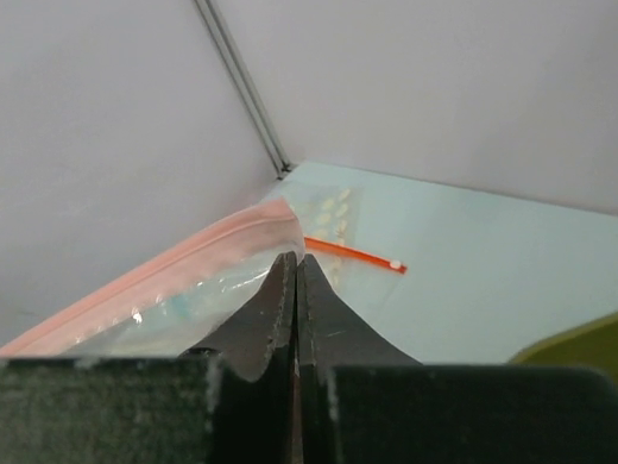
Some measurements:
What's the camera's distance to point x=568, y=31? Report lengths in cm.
about 50.9 cm

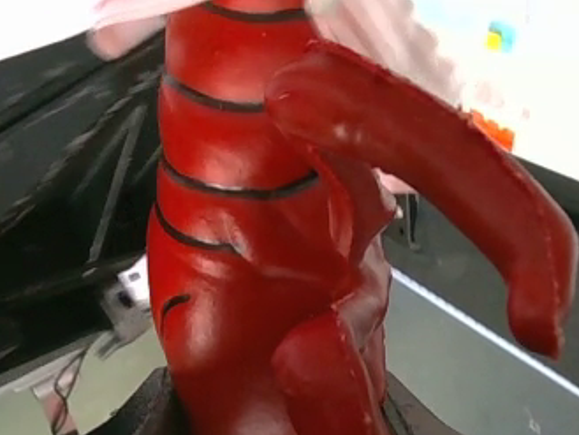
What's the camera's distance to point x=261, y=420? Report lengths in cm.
about 12.8 cm

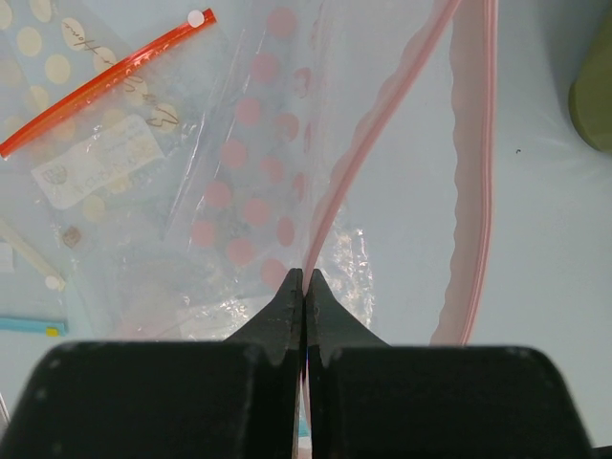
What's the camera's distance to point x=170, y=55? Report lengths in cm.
about 36.9 cm

